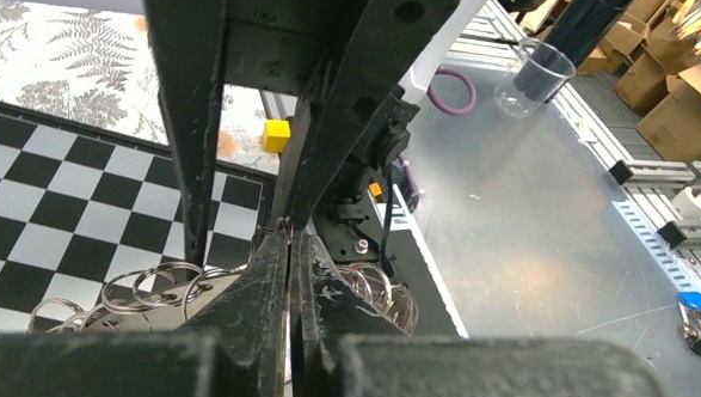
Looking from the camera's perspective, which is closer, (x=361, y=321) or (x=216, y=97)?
(x=361, y=321)

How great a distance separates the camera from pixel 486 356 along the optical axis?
0.110 ft

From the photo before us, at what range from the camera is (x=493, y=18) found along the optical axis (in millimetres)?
1026

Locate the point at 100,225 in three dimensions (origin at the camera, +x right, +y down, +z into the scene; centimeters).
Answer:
(-20.4, 2.2, 40.2)

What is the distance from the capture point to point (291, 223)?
0.543ft

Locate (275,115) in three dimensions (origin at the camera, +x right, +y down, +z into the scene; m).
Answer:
(-0.089, -0.098, 0.596)

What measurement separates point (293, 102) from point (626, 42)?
3.245 m

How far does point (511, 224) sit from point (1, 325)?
0.523 metres

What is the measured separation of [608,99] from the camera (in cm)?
302.4

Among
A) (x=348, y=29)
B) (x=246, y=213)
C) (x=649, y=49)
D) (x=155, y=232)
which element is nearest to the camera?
(x=348, y=29)

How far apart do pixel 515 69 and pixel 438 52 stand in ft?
1.314

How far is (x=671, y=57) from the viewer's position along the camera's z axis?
2.982 m

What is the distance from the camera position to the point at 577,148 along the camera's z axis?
800mm

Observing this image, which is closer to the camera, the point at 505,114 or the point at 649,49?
the point at 505,114

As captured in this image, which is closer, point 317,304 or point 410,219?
point 317,304

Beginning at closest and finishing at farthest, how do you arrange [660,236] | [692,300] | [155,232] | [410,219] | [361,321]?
[361,321]
[155,232]
[410,219]
[692,300]
[660,236]

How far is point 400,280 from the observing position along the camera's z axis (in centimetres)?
50.5

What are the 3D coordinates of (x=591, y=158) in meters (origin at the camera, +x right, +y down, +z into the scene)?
(0.358, -0.060, 0.797)

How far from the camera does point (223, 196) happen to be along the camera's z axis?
0.471m

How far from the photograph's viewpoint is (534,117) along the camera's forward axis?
0.817 meters

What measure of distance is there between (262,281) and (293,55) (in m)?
0.092

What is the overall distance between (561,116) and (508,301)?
0.426 meters

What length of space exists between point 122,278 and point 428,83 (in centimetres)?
29.5
